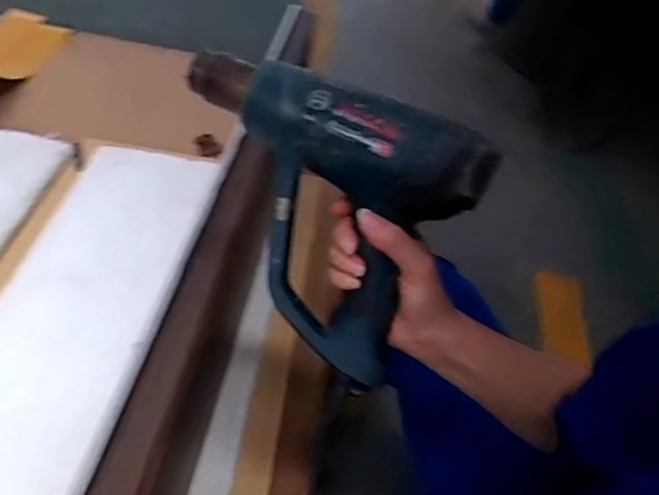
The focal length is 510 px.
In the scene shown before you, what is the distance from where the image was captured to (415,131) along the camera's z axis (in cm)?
34.4

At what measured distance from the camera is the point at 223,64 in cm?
36.9

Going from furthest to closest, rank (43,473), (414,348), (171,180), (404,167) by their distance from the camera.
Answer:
(171,180), (43,473), (414,348), (404,167)

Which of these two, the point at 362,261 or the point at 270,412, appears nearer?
the point at 362,261

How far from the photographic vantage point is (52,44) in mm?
1303

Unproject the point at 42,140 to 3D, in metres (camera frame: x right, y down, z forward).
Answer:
(-0.582, -0.217, 0.995)

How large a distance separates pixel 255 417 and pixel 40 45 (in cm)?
115.9

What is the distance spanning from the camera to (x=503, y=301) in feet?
3.615

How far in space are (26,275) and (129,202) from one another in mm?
230

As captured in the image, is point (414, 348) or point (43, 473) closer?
point (414, 348)

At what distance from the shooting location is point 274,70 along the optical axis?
13.97 inches

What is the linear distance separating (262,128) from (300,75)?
4.7 cm

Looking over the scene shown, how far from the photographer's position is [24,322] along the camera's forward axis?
78.0 centimetres

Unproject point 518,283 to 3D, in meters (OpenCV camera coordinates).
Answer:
(0.385, 0.074, 1.065)

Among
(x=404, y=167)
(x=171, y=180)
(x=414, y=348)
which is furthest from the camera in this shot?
(x=171, y=180)

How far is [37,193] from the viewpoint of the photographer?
0.949 m

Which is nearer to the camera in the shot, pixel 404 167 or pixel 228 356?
pixel 404 167

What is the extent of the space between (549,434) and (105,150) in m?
0.942

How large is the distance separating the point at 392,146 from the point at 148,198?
0.759 meters

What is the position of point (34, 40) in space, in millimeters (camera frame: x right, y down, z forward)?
(-778, -546, 1298)

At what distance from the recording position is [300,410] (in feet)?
2.525

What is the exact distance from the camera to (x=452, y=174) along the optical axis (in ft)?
1.086

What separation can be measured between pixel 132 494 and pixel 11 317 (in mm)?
510
